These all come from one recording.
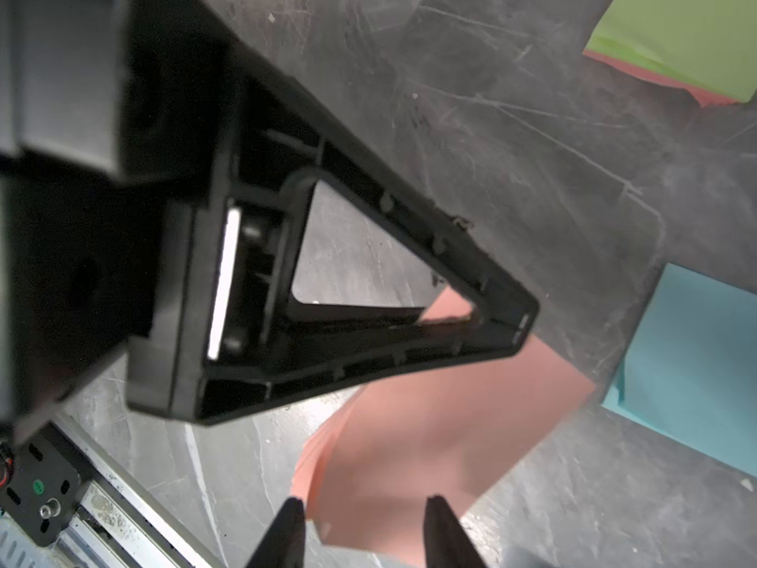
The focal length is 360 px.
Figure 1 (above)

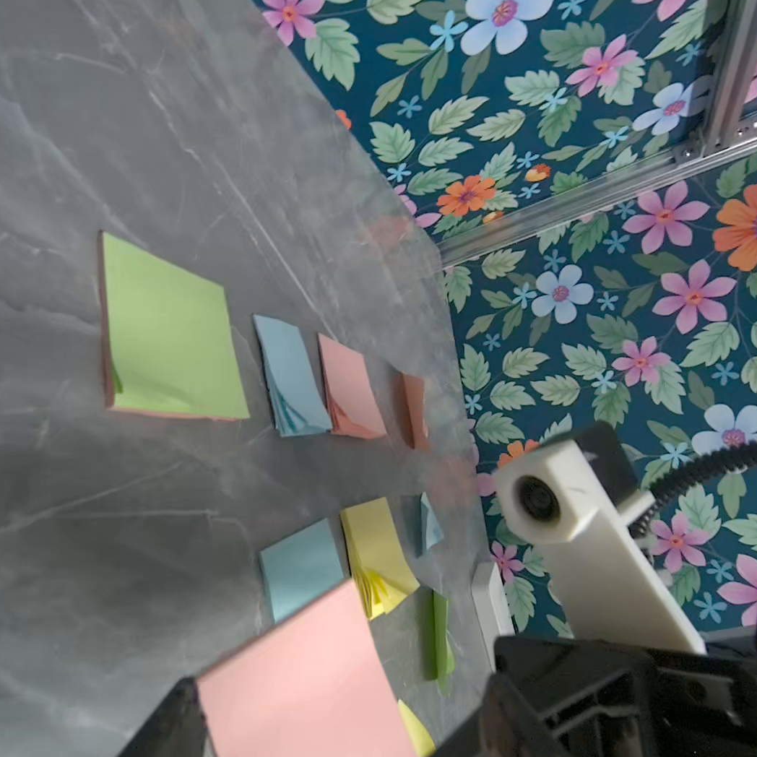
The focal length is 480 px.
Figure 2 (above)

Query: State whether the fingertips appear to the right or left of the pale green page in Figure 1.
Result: Left
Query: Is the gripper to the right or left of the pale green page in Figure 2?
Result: Right
